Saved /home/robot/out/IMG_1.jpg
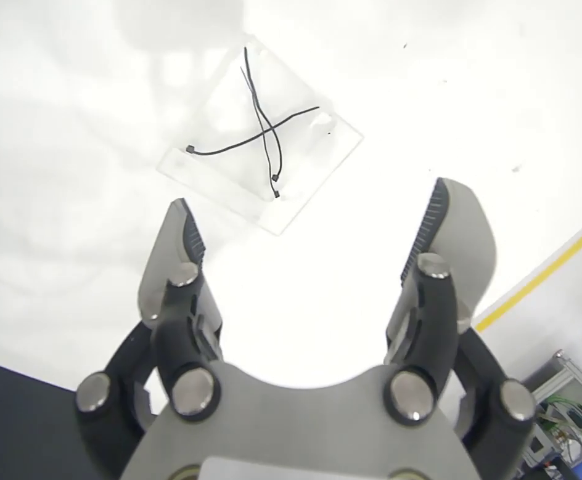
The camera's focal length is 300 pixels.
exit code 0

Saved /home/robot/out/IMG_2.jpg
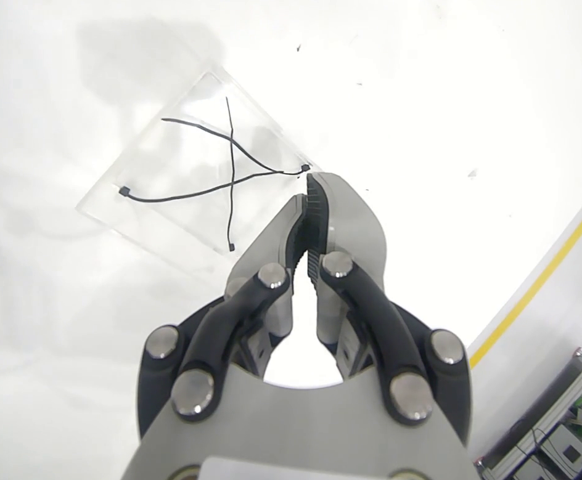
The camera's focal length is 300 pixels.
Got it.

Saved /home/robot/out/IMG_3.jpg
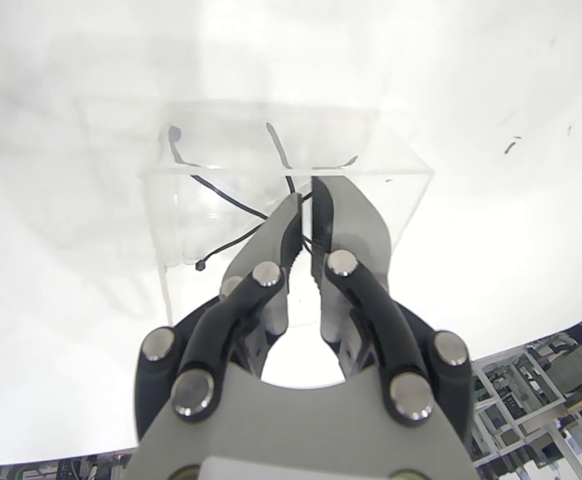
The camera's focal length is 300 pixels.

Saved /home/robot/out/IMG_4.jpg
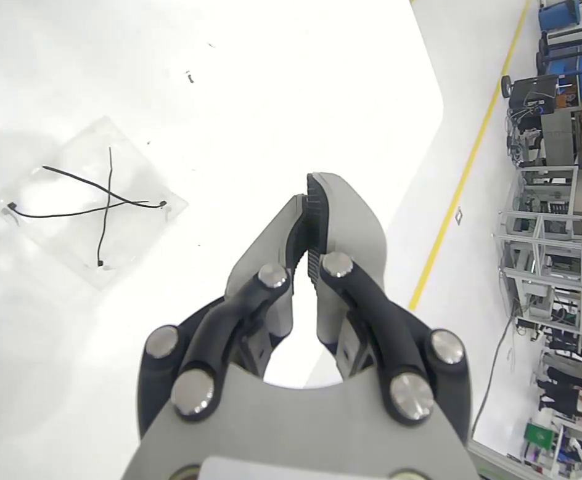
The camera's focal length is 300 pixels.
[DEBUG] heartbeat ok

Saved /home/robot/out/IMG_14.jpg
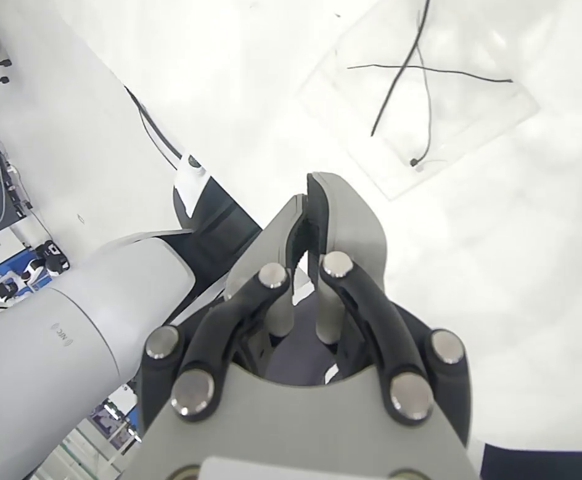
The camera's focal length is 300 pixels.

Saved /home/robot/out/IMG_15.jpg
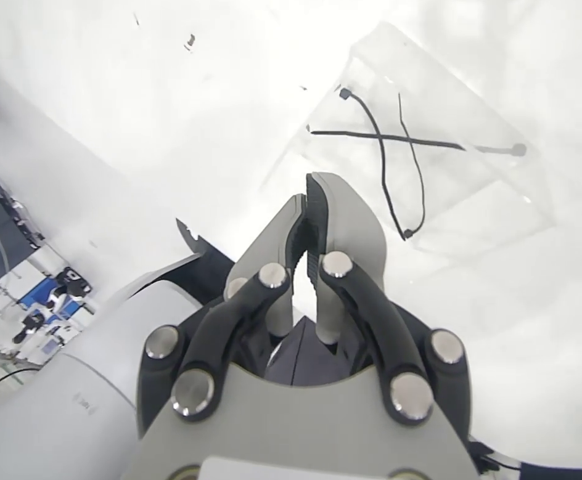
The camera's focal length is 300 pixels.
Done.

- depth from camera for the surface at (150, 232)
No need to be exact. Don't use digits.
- Two hundred fourteen centimetres
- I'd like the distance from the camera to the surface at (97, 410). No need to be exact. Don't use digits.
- Forty-six centimetres
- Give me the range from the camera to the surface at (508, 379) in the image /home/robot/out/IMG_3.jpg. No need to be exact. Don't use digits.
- Four hundred sixty-two centimetres
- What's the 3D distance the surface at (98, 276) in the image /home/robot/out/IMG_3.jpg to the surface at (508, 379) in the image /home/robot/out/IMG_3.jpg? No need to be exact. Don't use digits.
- Six hundred three centimetres
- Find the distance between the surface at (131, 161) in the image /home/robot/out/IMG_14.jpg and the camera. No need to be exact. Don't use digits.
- One hundred eighty-nine centimetres
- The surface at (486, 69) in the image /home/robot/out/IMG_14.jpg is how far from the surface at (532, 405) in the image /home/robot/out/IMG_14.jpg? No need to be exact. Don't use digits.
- Thirty-one centimetres
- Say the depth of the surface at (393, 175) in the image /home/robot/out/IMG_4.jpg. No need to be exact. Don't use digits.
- Fifty-four centimetres
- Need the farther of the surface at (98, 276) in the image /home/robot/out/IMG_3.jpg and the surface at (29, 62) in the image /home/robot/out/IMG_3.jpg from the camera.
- The surface at (98, 276) in the image /home/robot/out/IMG_3.jpg
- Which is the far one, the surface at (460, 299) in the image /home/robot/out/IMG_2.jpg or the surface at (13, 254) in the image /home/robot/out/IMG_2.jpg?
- The surface at (460, 299) in the image /home/robot/out/IMG_2.jpg
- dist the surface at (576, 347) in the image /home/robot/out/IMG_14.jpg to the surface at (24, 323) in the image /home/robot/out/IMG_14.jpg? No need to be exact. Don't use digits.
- Sixty-six centimetres
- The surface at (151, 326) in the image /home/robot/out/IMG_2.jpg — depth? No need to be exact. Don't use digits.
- Twenty-two centimetres
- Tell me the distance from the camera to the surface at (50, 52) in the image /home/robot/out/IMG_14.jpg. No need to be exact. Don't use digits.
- One hundred seventy-eight centimetres
